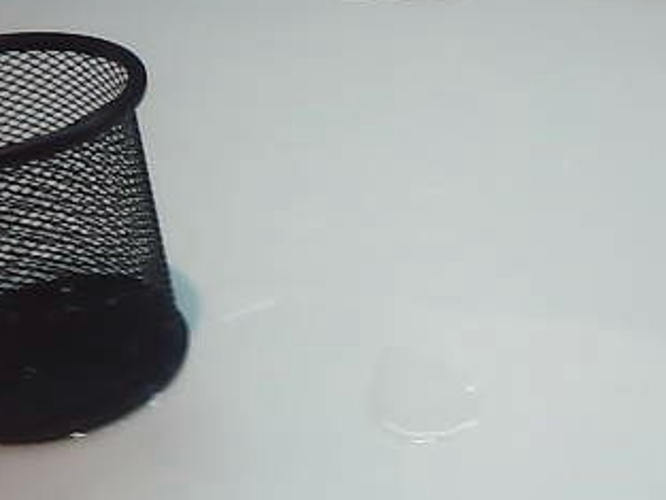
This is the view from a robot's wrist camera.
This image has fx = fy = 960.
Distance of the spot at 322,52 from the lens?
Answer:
About 560 millimeters.
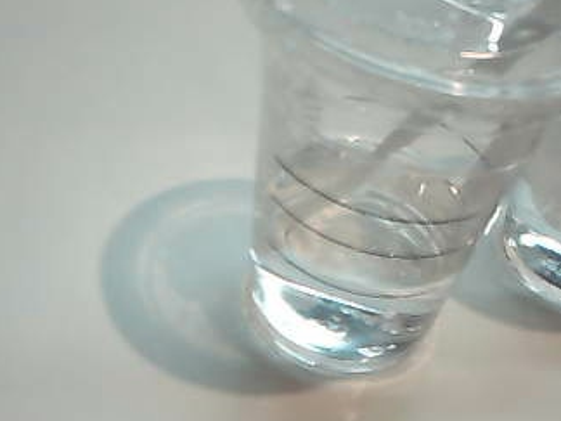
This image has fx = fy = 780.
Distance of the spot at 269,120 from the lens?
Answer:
About 212 millimeters.
